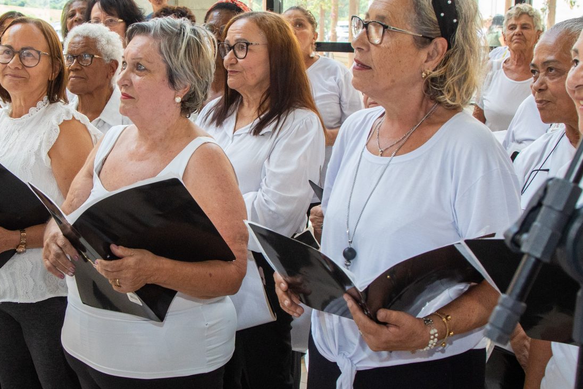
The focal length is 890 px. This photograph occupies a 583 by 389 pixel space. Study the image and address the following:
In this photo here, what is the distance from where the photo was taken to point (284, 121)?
10.2 feet

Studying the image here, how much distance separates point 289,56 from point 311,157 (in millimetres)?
389

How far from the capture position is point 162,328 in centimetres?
214

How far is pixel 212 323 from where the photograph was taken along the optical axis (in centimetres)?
221

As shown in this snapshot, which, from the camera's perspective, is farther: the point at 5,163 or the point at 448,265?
the point at 5,163

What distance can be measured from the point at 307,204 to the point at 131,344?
1039 millimetres

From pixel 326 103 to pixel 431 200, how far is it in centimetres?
328

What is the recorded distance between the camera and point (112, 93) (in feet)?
11.9

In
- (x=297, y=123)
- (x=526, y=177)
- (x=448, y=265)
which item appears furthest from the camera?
(x=297, y=123)

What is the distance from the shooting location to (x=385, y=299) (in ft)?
5.94

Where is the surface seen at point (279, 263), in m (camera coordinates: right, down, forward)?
(-0.03, 0.15, 1.94)

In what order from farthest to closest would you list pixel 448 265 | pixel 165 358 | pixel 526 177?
1. pixel 526 177
2. pixel 165 358
3. pixel 448 265

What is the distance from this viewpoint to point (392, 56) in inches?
81.3

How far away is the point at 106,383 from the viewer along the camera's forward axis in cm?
219

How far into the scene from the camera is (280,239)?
5.91ft

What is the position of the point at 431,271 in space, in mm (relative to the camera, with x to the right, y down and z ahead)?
(266, 148, 1759)

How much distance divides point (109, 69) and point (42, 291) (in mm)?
1135

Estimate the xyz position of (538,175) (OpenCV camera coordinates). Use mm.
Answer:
(650, -51, 2463)

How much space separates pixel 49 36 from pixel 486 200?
1.71 m

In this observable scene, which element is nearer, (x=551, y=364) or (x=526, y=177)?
(x=551, y=364)

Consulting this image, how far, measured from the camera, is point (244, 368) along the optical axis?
10.3ft

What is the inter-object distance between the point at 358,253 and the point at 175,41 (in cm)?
82

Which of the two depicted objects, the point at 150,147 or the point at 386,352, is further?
the point at 150,147
